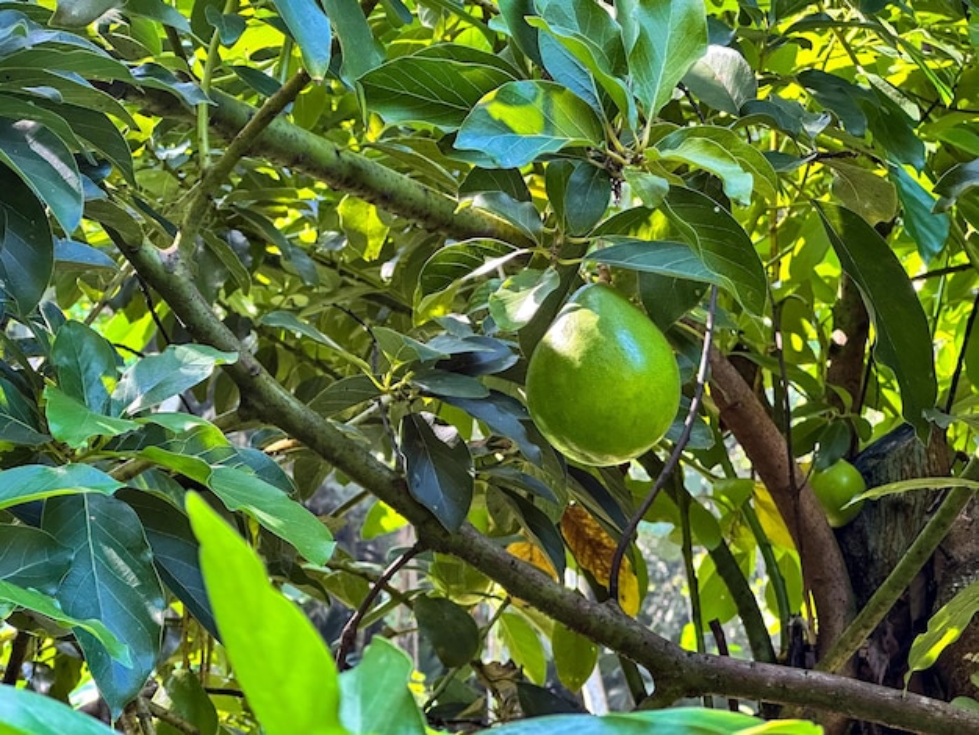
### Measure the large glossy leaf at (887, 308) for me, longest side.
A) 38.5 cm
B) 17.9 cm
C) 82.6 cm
B

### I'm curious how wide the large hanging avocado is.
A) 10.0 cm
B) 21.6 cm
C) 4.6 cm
A

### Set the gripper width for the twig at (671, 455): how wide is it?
0.7 cm.

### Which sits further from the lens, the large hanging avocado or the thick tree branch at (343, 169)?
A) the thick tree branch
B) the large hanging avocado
A

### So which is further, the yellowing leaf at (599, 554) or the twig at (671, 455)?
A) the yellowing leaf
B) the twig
A

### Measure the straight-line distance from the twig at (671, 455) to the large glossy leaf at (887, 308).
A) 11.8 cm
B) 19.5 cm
B

